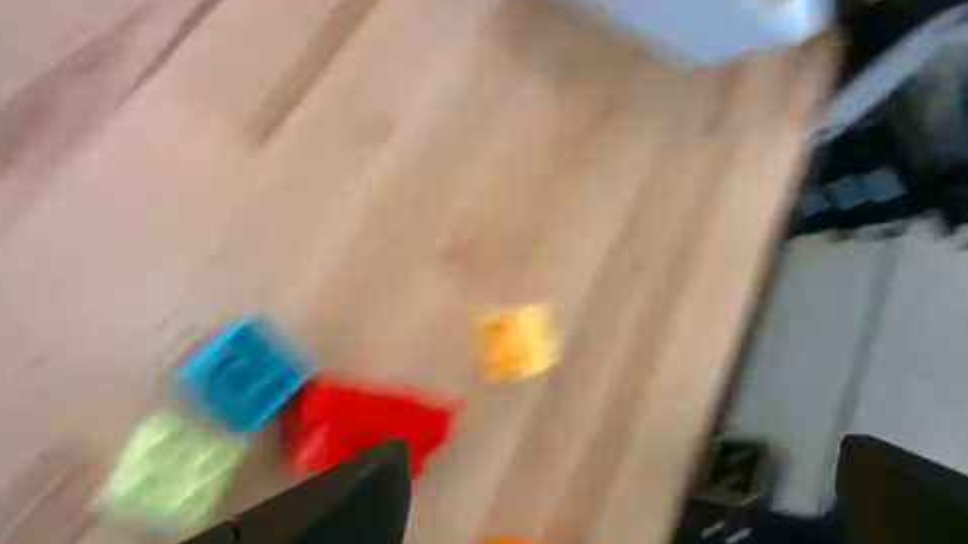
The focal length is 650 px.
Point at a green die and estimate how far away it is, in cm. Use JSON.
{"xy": [177, 464], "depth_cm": 22.3}
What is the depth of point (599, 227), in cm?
38.6
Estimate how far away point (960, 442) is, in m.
2.986
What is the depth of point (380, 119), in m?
0.296
